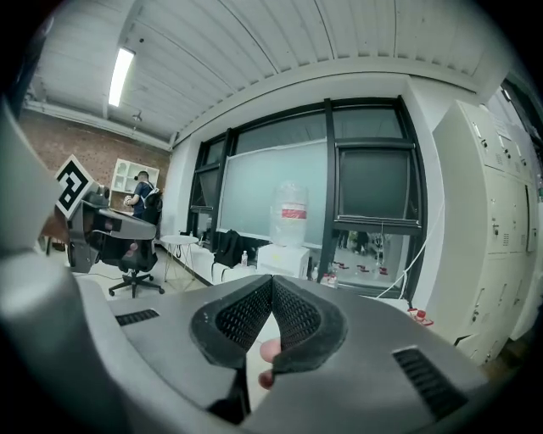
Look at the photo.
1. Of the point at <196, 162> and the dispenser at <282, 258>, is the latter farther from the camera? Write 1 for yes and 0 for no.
0
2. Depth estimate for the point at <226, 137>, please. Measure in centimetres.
204.0 cm from the camera.
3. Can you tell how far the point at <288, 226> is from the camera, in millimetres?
The point at <288, 226> sits about 812 mm away.
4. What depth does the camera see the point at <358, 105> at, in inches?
Approximately 44.9 in.
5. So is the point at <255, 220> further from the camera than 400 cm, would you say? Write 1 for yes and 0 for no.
0
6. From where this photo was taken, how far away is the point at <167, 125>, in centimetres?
That's 213.0 cm.
